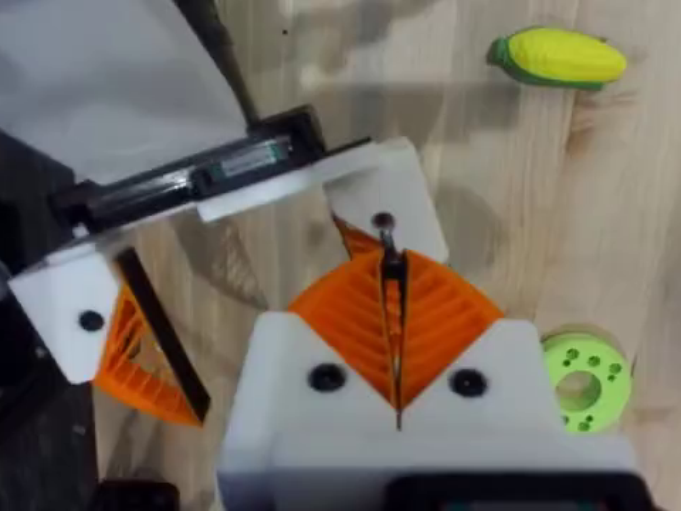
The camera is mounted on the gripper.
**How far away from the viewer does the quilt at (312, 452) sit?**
I can't tell, because I don't see any quilt.

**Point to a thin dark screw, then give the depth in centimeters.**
(383, 223), 21.4 centimetres

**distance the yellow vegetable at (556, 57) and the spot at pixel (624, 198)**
roughly 12.6 centimetres

